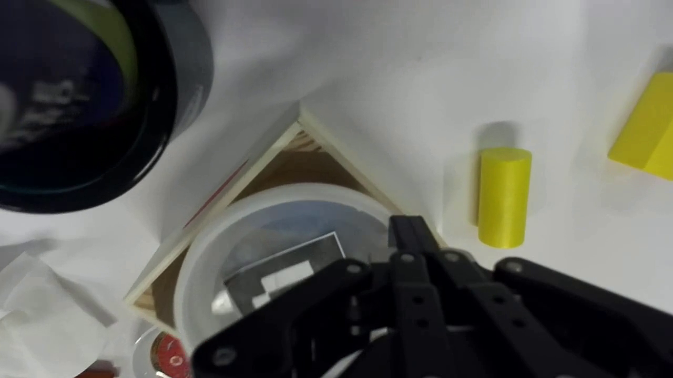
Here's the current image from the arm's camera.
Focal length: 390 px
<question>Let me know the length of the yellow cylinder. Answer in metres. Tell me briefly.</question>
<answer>0.066m or so.</answer>
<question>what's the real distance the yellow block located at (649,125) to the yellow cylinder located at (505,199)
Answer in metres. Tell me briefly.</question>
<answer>Around 0.102m.</answer>
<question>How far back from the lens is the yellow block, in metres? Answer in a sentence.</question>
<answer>That's 0.243m.</answer>
